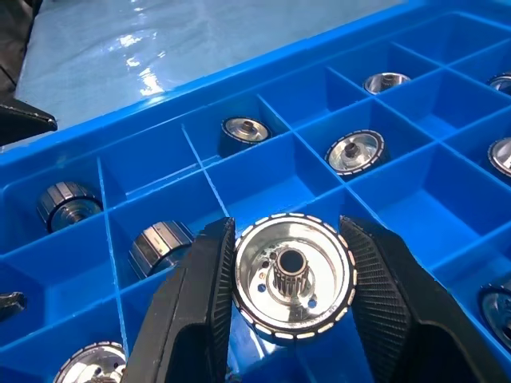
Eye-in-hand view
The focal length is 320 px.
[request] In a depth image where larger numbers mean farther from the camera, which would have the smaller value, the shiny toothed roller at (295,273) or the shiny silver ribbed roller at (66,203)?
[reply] The shiny toothed roller
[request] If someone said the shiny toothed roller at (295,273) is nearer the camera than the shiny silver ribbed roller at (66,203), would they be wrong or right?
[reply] Right
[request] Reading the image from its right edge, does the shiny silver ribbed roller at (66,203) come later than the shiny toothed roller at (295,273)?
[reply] Yes
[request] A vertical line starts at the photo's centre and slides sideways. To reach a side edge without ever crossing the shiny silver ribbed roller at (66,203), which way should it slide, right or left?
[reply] Right
